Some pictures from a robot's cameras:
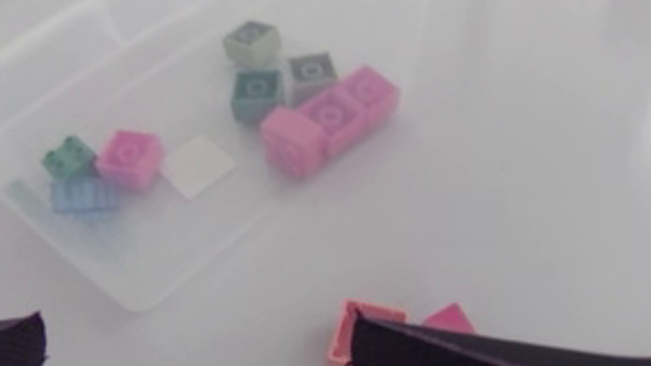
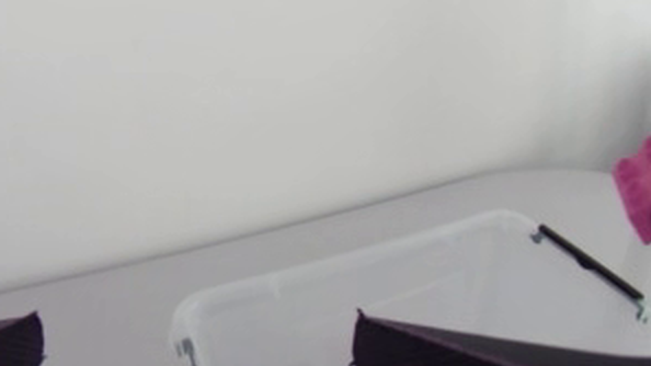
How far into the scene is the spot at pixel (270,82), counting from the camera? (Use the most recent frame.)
63.6 cm.
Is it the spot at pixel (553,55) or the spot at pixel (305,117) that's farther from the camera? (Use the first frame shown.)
The spot at pixel (553,55).
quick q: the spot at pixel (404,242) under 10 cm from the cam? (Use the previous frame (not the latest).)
Nope.
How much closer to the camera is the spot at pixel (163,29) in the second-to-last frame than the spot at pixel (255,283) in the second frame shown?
17.4 cm.
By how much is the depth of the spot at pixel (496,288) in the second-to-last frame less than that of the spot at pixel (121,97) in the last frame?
28.8 cm.
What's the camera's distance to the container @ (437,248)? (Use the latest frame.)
36.6 cm.
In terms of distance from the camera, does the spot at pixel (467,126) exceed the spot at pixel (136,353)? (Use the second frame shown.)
Yep.
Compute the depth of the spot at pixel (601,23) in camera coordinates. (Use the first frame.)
41.7 cm.
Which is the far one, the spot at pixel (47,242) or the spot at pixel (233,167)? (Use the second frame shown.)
The spot at pixel (233,167).
